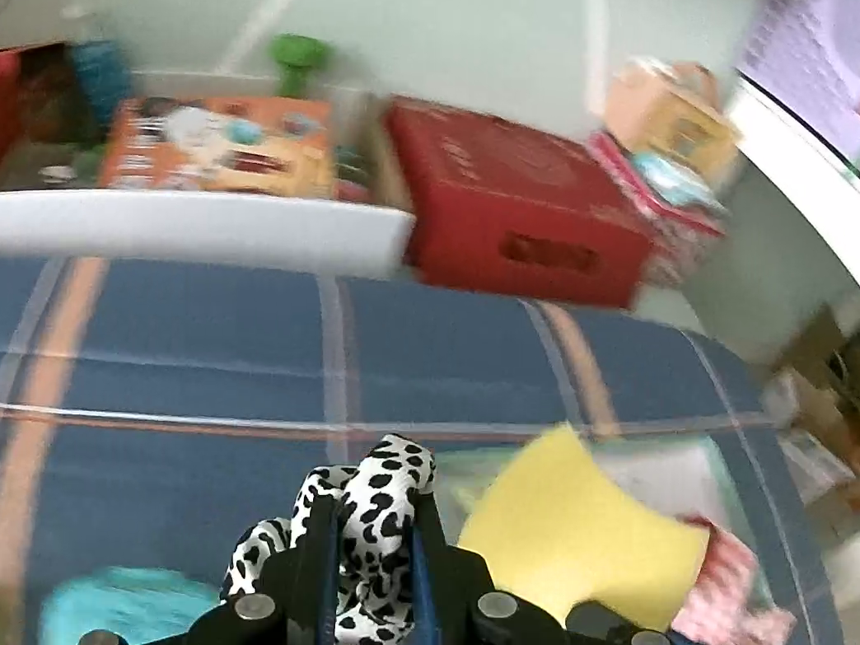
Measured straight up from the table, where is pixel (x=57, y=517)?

0.0 centimetres

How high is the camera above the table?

28.4 centimetres

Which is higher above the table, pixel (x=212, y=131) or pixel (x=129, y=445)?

Pixel (x=212, y=131)

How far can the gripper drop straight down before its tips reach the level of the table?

16.2 centimetres

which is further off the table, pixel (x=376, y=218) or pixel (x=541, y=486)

Pixel (x=541, y=486)

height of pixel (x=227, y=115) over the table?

4.2 centimetres

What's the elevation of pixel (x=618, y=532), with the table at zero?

14.5 centimetres

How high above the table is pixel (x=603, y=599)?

13.0 centimetres

